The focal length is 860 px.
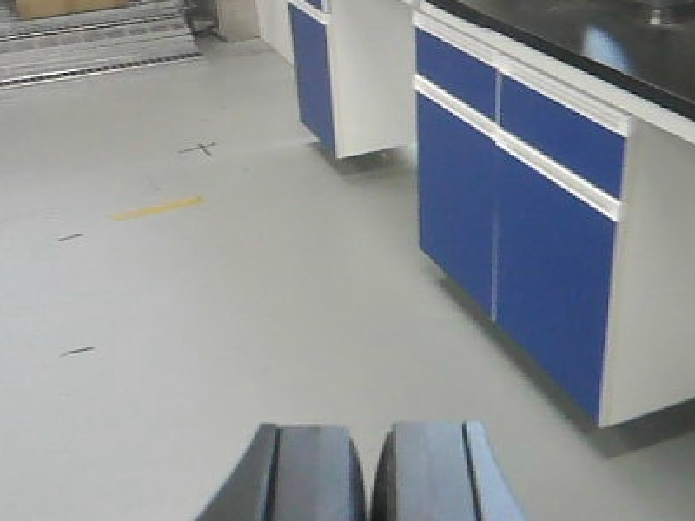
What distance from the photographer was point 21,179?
2.887 metres

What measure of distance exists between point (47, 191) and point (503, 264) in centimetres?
166.3

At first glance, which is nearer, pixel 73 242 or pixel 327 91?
pixel 73 242

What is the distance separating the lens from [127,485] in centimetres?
159.5

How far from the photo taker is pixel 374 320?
2.021m

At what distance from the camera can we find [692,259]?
142.2 cm

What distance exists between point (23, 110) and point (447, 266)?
7.296 ft

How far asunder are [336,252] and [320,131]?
63.3cm

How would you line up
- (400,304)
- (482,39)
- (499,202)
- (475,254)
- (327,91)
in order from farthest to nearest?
(327,91), (400,304), (475,254), (499,202), (482,39)

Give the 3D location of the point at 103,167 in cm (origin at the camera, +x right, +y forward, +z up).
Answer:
(-82.6, 294.1, 31.6)

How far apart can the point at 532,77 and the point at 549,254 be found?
0.321 m

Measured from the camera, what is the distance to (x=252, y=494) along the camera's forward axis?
9.9cm

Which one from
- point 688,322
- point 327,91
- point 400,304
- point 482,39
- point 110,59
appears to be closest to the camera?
point 688,322

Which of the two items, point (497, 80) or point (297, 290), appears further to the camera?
point (297, 290)

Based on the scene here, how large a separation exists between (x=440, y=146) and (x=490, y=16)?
1.391 ft

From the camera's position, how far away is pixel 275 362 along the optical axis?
1902 mm

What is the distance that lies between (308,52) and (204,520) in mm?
2715

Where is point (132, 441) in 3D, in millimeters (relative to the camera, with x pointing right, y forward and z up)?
(-421, 1699, -357)

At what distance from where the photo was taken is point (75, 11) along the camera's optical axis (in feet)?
13.184

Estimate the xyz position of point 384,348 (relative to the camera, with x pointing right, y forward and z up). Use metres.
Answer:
(0.084, 1.925, -0.198)

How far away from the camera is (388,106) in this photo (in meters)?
2.676

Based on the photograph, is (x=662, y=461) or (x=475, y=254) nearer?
(x=662, y=461)

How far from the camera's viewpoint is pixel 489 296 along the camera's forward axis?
185.1 cm
